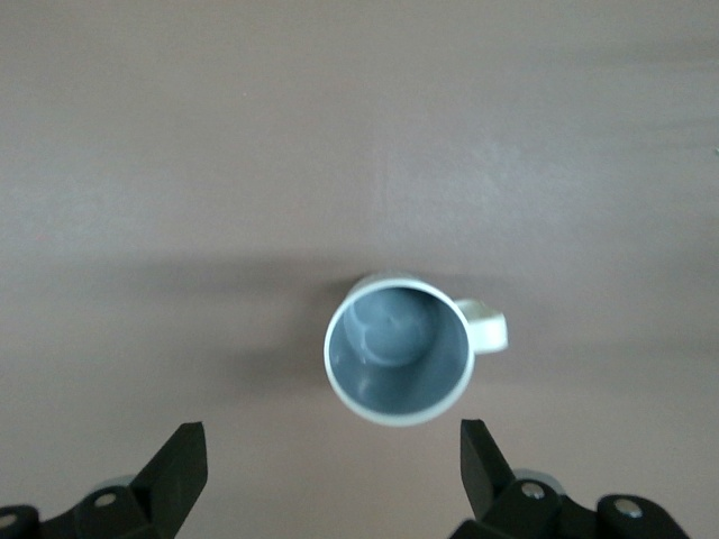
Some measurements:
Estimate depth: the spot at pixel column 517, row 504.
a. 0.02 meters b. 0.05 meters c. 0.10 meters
c. 0.10 meters

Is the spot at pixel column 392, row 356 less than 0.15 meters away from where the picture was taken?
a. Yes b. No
b. No

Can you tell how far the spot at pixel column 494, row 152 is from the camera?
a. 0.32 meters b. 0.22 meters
a. 0.32 meters

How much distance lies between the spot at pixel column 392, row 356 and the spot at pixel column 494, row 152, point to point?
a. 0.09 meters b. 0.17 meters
b. 0.17 meters

